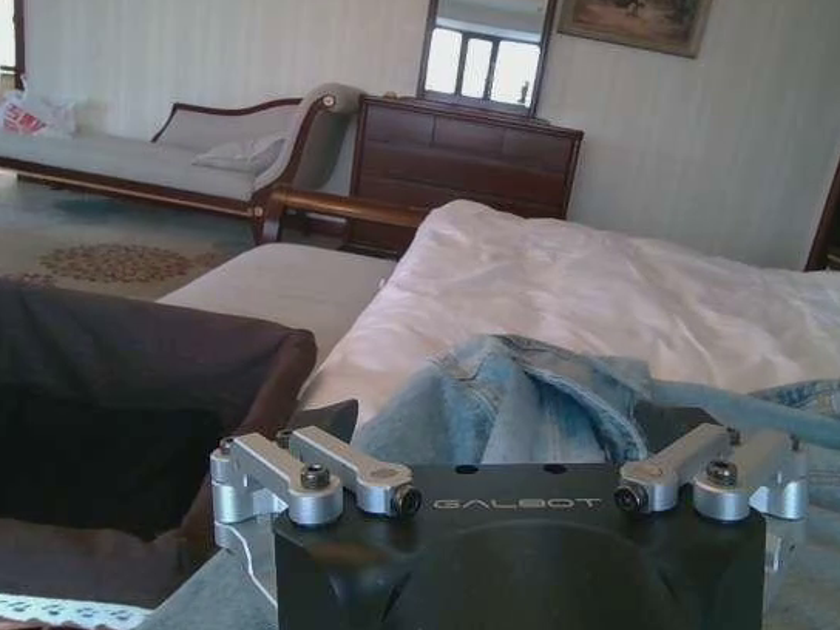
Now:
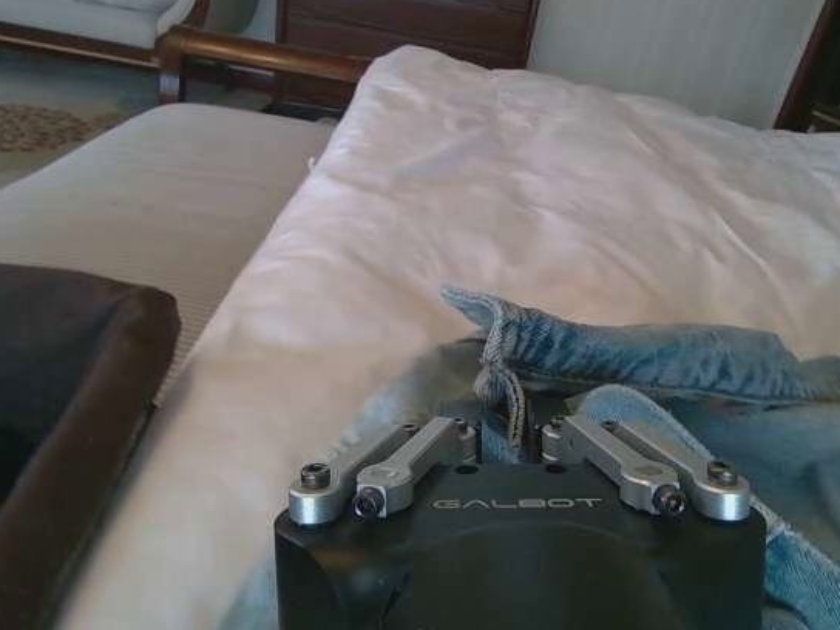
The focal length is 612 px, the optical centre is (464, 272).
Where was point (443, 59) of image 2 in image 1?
[486, 210]
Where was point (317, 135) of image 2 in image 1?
[384, 267]
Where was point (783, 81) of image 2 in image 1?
[809, 229]
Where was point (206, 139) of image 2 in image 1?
[298, 269]
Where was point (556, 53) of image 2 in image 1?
[593, 205]
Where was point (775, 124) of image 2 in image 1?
[801, 266]
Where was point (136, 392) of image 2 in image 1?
[299, 373]
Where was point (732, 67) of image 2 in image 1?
[759, 217]
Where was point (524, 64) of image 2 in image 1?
[563, 214]
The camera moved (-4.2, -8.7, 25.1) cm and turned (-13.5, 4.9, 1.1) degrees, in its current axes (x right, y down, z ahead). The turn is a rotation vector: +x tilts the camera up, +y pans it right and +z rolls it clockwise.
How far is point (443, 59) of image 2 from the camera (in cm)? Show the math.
In image 1: (486, 210)
Lens distortion: small
With the camera's turn undone = (486, 210) rotated by (13.5, -4.9, -1.1) degrees = (430, 58)
Disparity in x = 430 - 443 = -13 px
Pixels from centre = 430 - 464 = -34 px
Depth = (focal length · move right - pixels from centre · move ahead) / disparity = (612 · (-4.2) - (-34) · 25.1) / (-13) = (-2570.4 - (-853.4)) / (-13) = -1717 / (-13) = 132.1 cm
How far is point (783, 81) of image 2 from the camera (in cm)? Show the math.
In image 1: (809, 229)
Lens distortion: small
With the camera's turn undone = (809, 229) rotated by (13.5, -4.9, -1.1) degrees = (754, 78)
Disparity in x = 754 - 783 = -29 px
Pixels from centre = 754 - 464 = 290 px
Depth = (focal length · move right - pixels from centre · move ahead) / disparity = (612 · (-4.2) - 290 · 25.1) / (-29) = (-2570.4 - 7279) / (-29) = -9849.4 / (-29) = 339.6 cm
